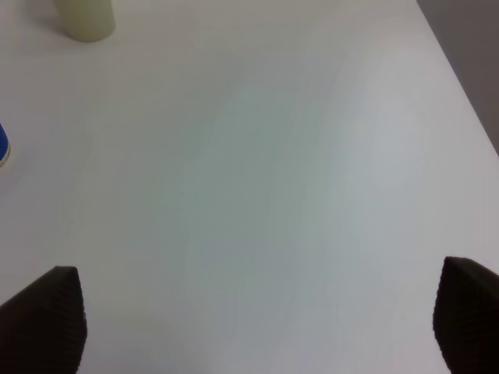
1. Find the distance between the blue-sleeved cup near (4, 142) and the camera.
0.397 m
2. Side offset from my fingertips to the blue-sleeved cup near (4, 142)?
left by 0.198 m
